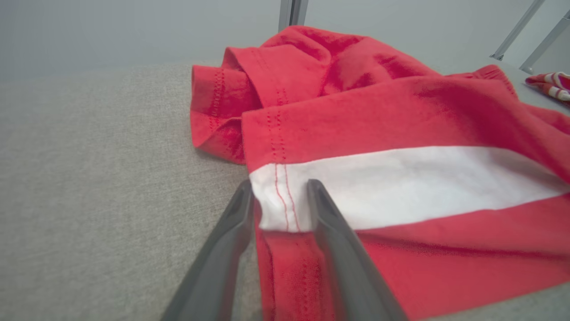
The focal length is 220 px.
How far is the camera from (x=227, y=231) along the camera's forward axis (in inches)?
2.91

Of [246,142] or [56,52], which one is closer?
[246,142]

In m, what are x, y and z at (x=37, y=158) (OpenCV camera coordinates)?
(-0.139, 0.001, 0.117)

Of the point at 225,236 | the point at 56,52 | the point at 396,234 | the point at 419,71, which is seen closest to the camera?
the point at 225,236

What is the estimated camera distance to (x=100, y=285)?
0.082 meters

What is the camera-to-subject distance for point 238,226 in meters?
0.075

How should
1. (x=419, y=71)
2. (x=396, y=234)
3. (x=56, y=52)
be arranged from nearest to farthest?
(x=396, y=234)
(x=419, y=71)
(x=56, y=52)

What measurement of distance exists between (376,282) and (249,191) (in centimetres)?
5.4

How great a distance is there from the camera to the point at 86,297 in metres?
0.078

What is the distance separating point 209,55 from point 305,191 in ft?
1.650

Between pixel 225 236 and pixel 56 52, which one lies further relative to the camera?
pixel 56 52

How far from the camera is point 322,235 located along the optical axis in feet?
0.244

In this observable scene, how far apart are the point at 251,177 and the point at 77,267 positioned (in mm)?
78

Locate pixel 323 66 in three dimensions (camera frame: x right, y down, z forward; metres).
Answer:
(0.027, -0.062, 0.153)

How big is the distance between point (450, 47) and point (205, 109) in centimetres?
99.4

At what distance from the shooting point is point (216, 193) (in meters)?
0.114

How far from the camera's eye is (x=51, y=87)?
0.172m

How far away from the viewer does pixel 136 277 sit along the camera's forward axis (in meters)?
0.085

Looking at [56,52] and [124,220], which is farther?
[56,52]

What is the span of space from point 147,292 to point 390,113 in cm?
12.9

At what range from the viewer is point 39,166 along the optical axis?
113 millimetres

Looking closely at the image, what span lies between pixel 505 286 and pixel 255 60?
179 mm

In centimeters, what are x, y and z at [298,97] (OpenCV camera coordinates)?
(0.8, -3.4, 13.1)
